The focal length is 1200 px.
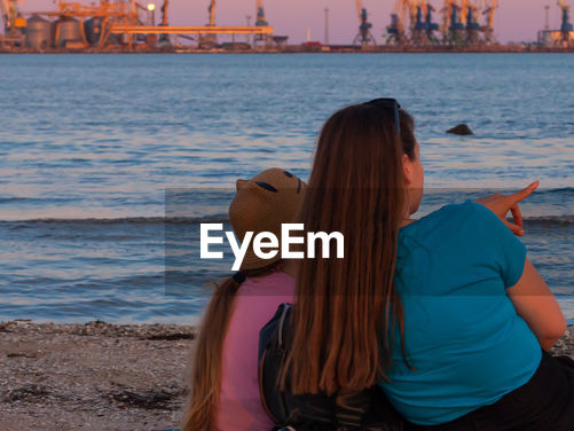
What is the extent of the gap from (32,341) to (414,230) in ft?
13.7

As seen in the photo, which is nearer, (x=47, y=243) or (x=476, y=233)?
(x=476, y=233)

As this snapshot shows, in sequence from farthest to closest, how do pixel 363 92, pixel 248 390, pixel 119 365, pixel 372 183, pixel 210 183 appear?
pixel 363 92 → pixel 210 183 → pixel 119 365 → pixel 248 390 → pixel 372 183

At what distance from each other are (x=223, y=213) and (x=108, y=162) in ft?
23.3

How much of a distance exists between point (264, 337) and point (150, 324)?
4.79 meters

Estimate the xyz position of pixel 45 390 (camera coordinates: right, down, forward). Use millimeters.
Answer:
(-1035, 753, 5259)

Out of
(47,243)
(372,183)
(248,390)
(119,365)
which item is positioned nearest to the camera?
(372,183)

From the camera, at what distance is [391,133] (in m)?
2.86

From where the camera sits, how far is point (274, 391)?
10.9 ft

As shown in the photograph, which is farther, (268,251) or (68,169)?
(68,169)

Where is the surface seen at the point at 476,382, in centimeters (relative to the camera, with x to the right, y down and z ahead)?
(51, 45, 319)

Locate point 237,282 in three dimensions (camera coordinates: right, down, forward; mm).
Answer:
(-136, 188, 3386)

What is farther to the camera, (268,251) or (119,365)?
(119,365)

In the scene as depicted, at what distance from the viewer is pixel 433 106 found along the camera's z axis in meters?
43.8

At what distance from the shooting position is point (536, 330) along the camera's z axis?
3188 mm

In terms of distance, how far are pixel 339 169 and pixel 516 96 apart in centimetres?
4800

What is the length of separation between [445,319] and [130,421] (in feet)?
6.65

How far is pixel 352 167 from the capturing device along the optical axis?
2894 millimetres

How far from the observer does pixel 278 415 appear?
11.1ft

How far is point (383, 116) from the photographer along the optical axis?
9.39 feet

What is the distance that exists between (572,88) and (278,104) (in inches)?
788

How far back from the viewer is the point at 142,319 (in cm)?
833

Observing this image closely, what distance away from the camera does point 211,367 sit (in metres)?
3.46
